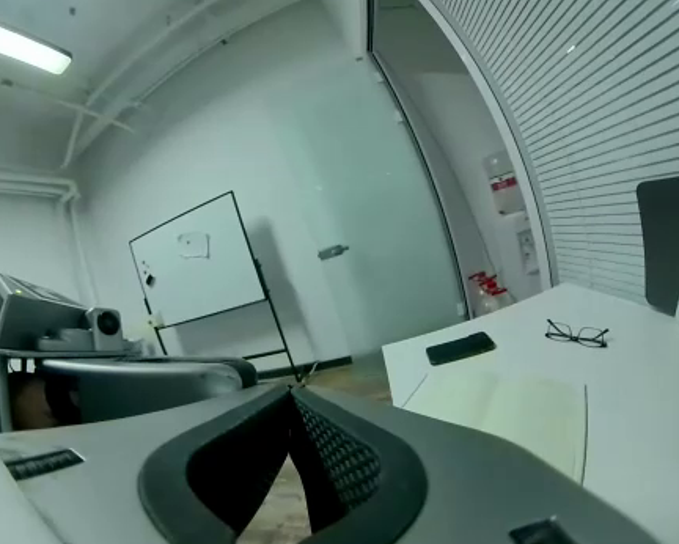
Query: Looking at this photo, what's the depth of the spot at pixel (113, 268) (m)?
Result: 1.960
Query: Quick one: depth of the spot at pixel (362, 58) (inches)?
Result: 55.3
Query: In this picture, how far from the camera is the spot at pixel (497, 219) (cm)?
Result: 171.4
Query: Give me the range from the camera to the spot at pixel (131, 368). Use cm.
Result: 6.6
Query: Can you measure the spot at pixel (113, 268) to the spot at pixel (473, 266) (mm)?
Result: 3606
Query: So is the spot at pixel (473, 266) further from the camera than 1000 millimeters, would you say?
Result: Yes.
